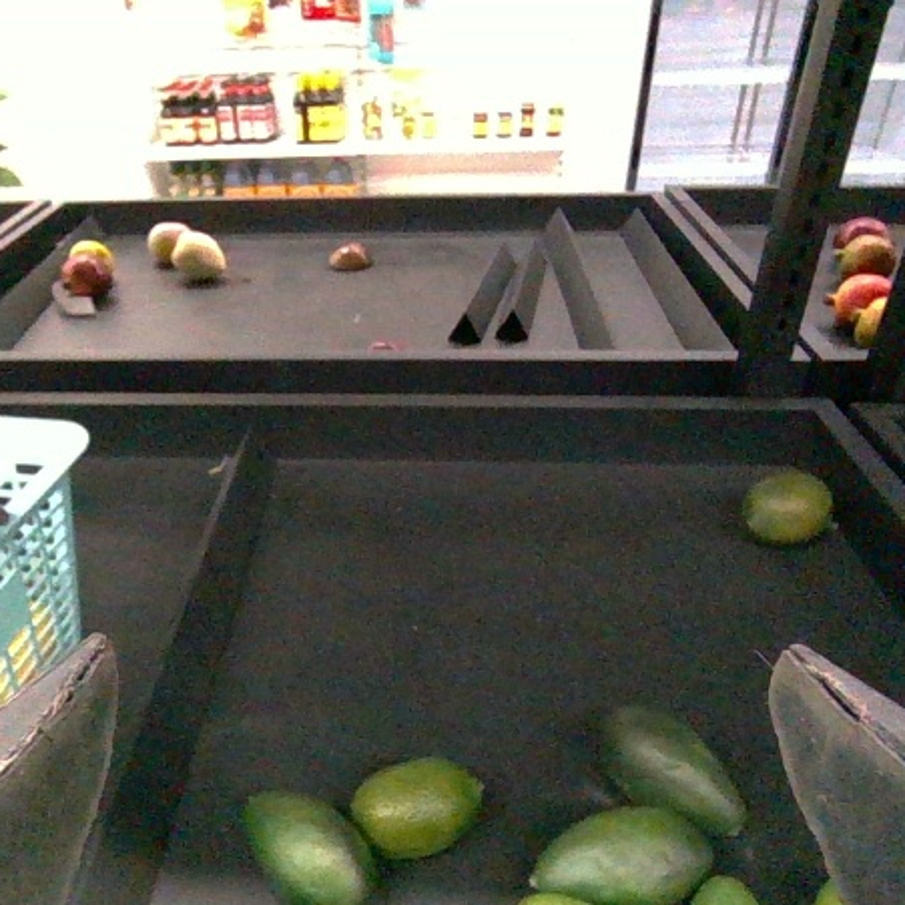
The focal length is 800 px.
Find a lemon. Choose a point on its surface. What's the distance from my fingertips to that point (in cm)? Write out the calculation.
Where the fingertips would meet: pixel (440, 671), depth ~ 10.0 cm
Lemon: pixel (414, 807), depth ~ 49.1 cm
Ahead = object depth - fingertip depth = 49.1 - 10.0 = 39.1 cm
Right of the fingertips ~ 1.5 cm
Down from the fingertips ~ 17.2 cm
Straight-line distance = sqrt(ahead**2 + right**2 + down**2) = sqrt(39.1**2 + 1.5**2 + 17.2**2) = 42.7 cm
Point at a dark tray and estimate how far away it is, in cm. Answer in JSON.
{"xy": [460, 576], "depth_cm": 73.7}
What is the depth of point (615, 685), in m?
0.62
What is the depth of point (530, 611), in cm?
69.6
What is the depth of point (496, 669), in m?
0.64
